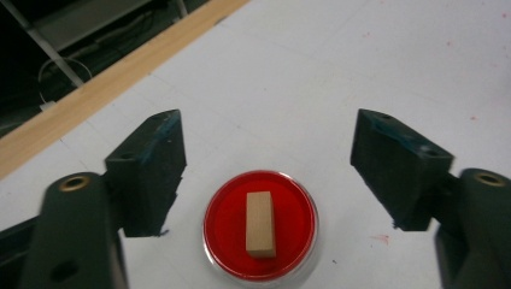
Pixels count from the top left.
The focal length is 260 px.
What width must the gripper clear to close on the wooden stamp near 262,222? Answer in a sentence. A grasp on the wooden stamp near 262,222 requires a jaw opening of about 1.6 cm.
The wooden stamp near 262,222 — real length? Answer in a sentence. The true length of the wooden stamp near 262,222, not its pixel size, is 3.9 cm.
